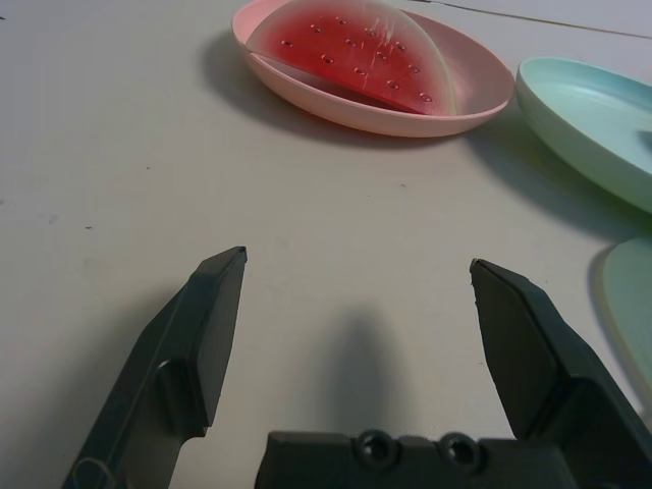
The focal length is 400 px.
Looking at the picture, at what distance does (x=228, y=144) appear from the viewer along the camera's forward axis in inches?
8.30

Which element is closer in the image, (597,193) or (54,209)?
(54,209)

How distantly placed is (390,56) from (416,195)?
3.97 inches

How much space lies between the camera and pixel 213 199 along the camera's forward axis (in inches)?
7.18

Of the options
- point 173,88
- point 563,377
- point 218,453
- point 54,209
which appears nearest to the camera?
point 563,377

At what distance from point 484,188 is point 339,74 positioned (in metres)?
0.11

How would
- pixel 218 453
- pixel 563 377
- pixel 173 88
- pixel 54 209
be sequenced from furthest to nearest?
pixel 173 88 → pixel 54 209 → pixel 218 453 → pixel 563 377

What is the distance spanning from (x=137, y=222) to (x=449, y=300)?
135 mm

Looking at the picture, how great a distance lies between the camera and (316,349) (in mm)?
144

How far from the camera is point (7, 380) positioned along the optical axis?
12.1cm

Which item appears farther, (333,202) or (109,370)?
(333,202)

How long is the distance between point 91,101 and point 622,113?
0.37 metres

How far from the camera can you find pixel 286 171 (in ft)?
0.67

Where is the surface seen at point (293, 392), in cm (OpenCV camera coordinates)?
(-1.1, 4.8, 13.3)

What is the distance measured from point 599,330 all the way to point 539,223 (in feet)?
0.21

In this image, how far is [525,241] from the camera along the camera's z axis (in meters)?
0.21

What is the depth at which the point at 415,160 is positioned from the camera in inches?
9.27

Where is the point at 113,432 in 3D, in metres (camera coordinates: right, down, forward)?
(-0.034, 0.030, 0.064)

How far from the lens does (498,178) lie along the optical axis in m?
0.24

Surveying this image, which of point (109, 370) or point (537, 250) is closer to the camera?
point (109, 370)

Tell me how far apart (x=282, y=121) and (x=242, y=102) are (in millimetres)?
28

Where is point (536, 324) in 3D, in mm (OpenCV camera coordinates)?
(47, 17, 89)

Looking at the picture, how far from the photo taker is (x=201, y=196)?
18.3 cm
